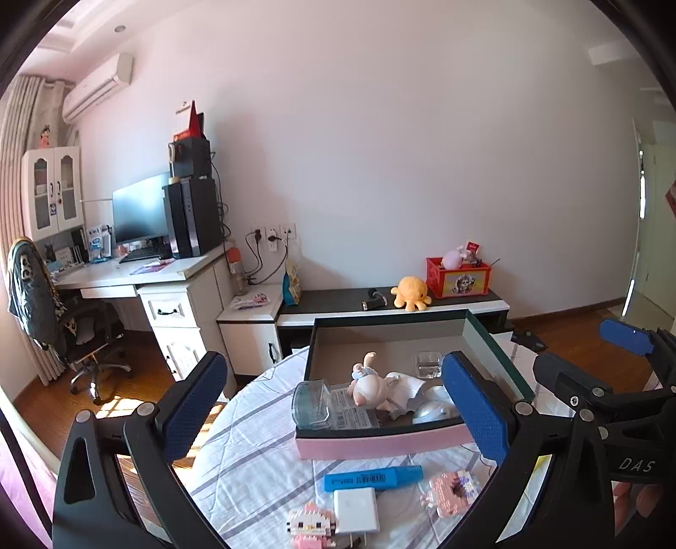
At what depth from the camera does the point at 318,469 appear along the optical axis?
0.759 feet

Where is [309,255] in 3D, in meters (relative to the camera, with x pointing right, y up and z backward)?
(-0.127, 0.129, -1.452)

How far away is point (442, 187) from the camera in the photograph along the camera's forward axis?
1.318 m

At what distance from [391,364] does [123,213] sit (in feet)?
5.653

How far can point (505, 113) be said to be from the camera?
113.5 centimetres

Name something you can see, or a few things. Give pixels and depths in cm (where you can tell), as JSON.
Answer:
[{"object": "clear case", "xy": [312, 404]}, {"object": "doll", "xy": [370, 387], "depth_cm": 26.7}, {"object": "pink block donut", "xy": [454, 492]}, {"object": "white charger", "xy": [356, 510]}, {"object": "red crate", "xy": [459, 279], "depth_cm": 125.9}, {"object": "glass bottle", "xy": [429, 365]}]

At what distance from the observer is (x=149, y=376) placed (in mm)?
1312

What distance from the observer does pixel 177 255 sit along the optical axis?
1.107 meters

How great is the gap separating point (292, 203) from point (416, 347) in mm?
1130

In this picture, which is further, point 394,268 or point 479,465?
point 394,268

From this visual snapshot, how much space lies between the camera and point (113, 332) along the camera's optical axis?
3.848 feet

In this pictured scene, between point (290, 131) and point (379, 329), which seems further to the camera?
point (290, 131)

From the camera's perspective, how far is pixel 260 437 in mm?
272

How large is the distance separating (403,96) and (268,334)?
1.456 m

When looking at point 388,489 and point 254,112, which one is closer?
point 388,489

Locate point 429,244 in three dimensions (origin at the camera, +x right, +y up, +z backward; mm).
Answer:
(562, 194, -1423)

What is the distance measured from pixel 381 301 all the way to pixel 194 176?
109.6cm

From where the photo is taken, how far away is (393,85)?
1.135 meters
